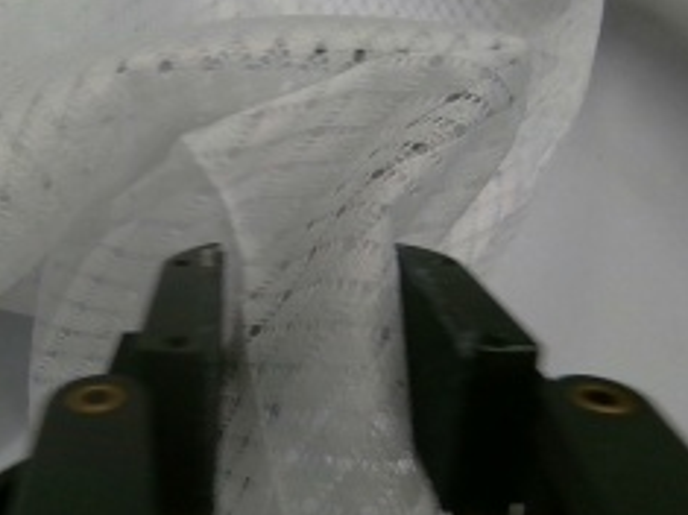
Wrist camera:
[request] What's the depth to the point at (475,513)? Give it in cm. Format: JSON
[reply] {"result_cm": 8.5}
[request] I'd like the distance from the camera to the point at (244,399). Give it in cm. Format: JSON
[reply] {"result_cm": 9.3}
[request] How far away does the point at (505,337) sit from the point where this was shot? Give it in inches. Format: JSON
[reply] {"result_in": 3.3}
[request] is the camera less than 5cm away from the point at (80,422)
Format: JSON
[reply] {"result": false}
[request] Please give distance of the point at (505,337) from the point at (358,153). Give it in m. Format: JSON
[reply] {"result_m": 0.052}
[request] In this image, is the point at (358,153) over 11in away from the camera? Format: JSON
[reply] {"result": false}
